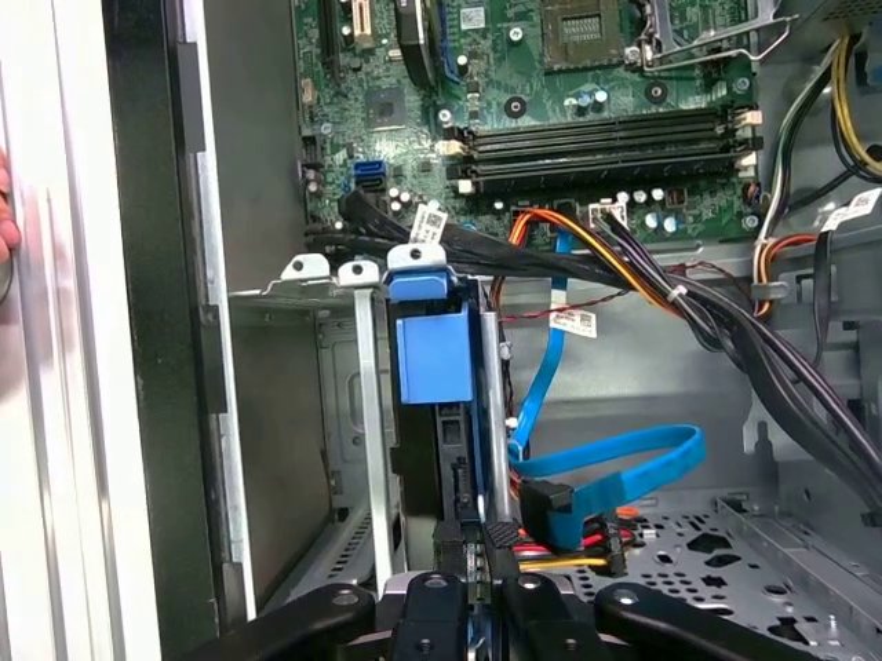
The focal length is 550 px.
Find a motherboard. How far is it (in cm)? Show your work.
Location: (483, 110)
Edges: (301, 121), (758, 121)
Apparent size = 758 - 301 = 457 px
Physical size ~ 24.0 cm
Depth = focal length * physical size / apparent size = 550 * 24.0 / 457 = 28.9 cm
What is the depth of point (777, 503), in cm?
29.7
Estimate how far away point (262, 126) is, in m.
0.25
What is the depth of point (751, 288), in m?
0.28
